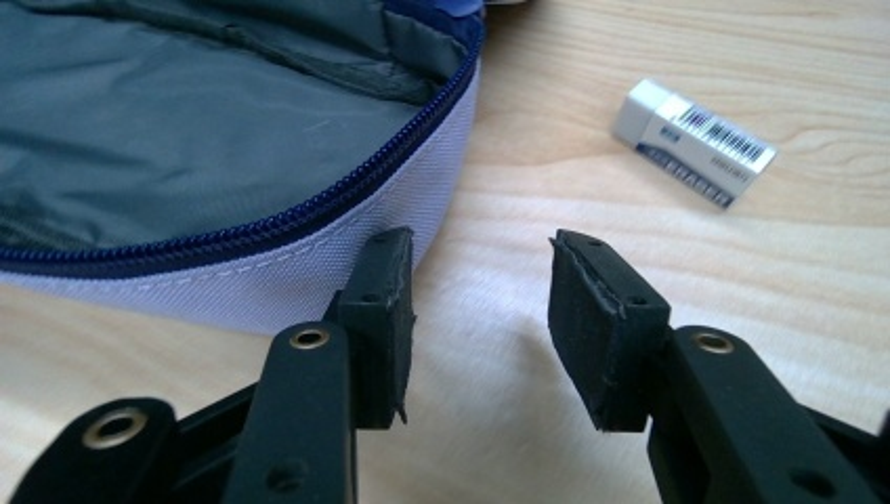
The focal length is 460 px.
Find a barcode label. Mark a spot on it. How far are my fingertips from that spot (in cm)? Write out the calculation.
Where the fingertips would meet: at (480, 278), depth: about 11.2 cm
Barcode label: at (695, 120), depth: about 13.2 cm
Forward = object depth - fingertip depth = 13.2 - 11.2 = 2.0 cm
Right of the fingertips: about 6.4 cm
Down from the fingertips: about -4.5 cm
Total distance = sqrt(forward^2 + right^2 + down^2) = sqrt(2.0^2 + 6.4^2 + (-4.5)^2) = 8.1 cm
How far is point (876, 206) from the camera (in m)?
0.139
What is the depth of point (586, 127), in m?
0.156
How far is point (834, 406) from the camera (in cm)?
11.1
